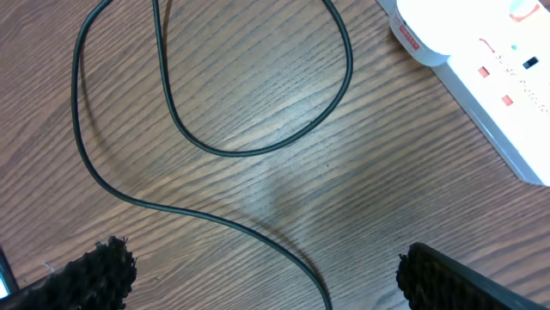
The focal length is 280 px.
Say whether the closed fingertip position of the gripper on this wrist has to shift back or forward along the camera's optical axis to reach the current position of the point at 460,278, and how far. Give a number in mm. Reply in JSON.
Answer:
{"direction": "back", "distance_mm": 25}

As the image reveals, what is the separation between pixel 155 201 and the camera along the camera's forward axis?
0.247 m

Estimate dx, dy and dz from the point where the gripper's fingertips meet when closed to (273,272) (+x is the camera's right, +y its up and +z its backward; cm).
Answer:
(0.1, -6.2, -13.1)

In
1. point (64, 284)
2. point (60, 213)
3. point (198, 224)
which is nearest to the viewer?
point (64, 284)

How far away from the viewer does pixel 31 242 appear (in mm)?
274

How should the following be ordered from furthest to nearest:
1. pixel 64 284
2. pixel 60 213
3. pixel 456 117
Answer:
pixel 60 213
pixel 456 117
pixel 64 284

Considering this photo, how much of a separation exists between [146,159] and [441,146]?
0.785 ft

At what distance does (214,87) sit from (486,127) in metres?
0.202

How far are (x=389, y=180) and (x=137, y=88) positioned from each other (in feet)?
0.745

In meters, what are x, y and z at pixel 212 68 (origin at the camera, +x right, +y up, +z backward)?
(-0.050, 0.072, -0.235)

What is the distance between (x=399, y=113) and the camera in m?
0.206

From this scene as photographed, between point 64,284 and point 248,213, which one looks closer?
point 64,284

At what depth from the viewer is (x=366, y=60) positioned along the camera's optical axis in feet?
0.690

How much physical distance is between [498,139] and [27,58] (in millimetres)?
410

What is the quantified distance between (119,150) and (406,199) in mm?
246

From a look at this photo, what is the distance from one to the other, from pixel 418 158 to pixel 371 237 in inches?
2.68

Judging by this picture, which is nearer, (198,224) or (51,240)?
(198,224)

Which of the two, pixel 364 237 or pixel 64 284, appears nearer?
pixel 64 284

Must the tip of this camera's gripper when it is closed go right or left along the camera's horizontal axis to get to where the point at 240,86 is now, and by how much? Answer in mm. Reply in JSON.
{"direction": "left", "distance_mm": 26}

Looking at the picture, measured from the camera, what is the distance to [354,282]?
0.214 metres

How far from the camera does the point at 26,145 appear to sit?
27.4 cm

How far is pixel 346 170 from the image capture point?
0.702ft

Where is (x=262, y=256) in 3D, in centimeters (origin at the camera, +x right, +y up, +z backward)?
(-0.8, -8.4, -22.8)

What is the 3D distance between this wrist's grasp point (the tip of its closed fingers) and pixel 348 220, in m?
0.134

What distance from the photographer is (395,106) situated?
207 millimetres

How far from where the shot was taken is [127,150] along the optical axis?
0.252 meters

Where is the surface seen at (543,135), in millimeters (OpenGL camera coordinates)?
(162, 11, -165)
